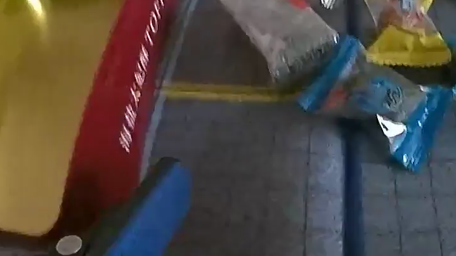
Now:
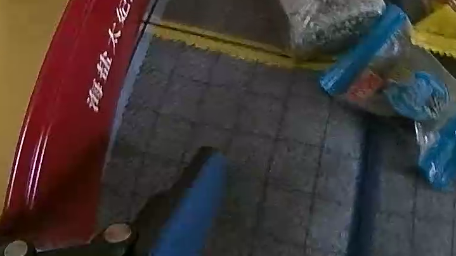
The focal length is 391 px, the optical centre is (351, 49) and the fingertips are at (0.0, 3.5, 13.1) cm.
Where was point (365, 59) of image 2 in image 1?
[332, 80]
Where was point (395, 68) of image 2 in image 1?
[356, 81]
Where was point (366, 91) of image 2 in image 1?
[337, 102]
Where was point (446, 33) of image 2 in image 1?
[395, 48]
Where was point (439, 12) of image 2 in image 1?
[385, 33]
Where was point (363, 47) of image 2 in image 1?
[329, 71]
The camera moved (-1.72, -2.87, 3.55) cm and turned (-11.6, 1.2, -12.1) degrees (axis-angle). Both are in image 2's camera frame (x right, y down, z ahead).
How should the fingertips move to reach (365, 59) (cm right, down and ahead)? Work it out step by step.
In image 1: (332, 80)
Lens distortion: small
Corrected for the turn = (332, 80) rotated by (11.6, -1.2, 12.1) degrees = (326, -4)
Parallax in y = -4 − 59 = -63 px
Pixels from centre = -4 − 49 = -53 px
Depth = (focal length × move down − pixels from centre × move ahead) ÷ parallax = (391 × (-2.87) − (-53) × 3.55) ÷ (-63) = (-1122.17 − (-188.15)) ÷ (-63) = -934.02 ÷ (-63) = 14.8 cm
Right of the camera = (x − centre x) × depth ÷ focal length = (365 − 351) × 14.8 ÷ 391 = 0.5 cm
Down from the camera = (y − centre y) × depth ÷ focal length = (59 − 49) × 14.8 ÷ 391 = 0.4 cm
Offset = (right, down, depth) − fingertips = (0.5, 0.4, 14.8) − (0.0, 3.5, 13.1) = (0.5, -3.1, 1.7) cm
If I closed now, would that point be between the fingertips? no
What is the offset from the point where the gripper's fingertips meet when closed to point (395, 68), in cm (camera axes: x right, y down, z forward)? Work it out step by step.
In image 1: (356, 81)
Lens distortion: small
Corrected for the turn = (356, 81) rotated by (11.6, -1.2, 12.1) degrees = (349, 2)
Parallax in y = 2 − 68 = -66 px
Pixels from centre = 2 − 49 = -47 px
Depth = (focal length × move down − pixels from centre × move ahead) ÷ parallax = (391 × (-2.87) − (-47) × 3.55) ÷ (-66) = (-1122.17 − (-166.85)) ÷ (-66) = -955.32 ÷ (-66) = 14.5 cm
Right of the camera = (x − centre x) × depth ÷ focal length = (395 − 351) × 14.5 ÷ 391 = 1.6 cm
Down from the camera = (y − centre y) × depth ÷ focal length = (68 − 49) × 14.5 ÷ 391 = 0.7 cm
Offset = (right, down, depth) − fingertips = (1.6, 0.7, 14.5) − (0.0, 3.5, 13.1) = (1.6, -2.8, 1.4) cm
If I closed now, would that point be between the fingertips? no
